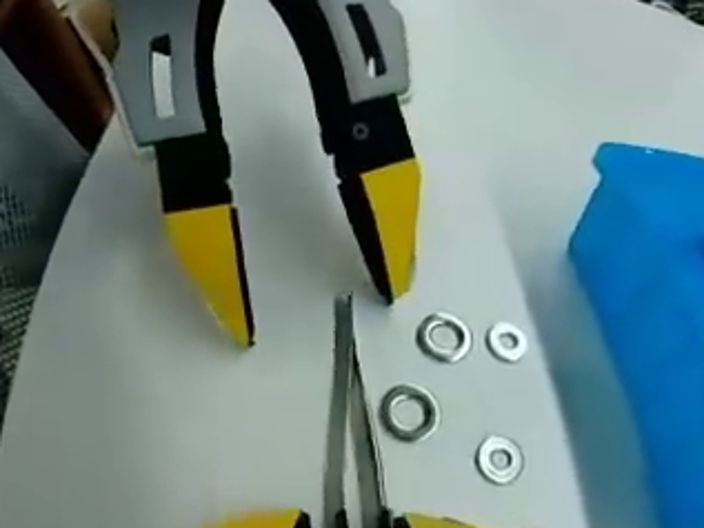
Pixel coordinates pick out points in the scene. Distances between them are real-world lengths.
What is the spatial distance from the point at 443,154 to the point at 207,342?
0.482ft

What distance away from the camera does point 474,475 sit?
130mm

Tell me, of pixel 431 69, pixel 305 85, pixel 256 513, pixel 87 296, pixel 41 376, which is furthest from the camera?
pixel 431 69

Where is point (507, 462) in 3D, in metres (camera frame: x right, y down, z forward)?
(0.049, 0.062, 0.133)

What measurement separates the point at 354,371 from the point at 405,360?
1.8 centimetres

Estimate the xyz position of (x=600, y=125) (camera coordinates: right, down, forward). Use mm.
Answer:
(164, -96, 272)

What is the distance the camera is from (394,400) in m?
0.144

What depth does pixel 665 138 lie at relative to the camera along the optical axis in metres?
0.277

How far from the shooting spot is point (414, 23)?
349mm

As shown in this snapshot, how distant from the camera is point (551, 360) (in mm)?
158

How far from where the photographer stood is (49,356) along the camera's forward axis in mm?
145

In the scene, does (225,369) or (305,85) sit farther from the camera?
(305,85)

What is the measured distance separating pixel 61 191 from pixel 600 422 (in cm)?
27.1

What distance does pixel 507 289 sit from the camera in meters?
0.177

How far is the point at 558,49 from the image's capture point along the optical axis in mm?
350

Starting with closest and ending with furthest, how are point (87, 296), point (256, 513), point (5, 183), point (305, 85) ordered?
point (256, 513), point (87, 296), point (5, 183), point (305, 85)

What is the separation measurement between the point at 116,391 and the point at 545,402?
0.146 metres

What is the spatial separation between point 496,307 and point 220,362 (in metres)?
0.102

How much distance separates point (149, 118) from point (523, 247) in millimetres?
153

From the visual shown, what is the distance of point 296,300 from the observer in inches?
6.62

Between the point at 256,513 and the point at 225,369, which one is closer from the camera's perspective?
the point at 256,513

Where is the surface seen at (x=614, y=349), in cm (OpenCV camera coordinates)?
(10.0, 3.1, 15.8)
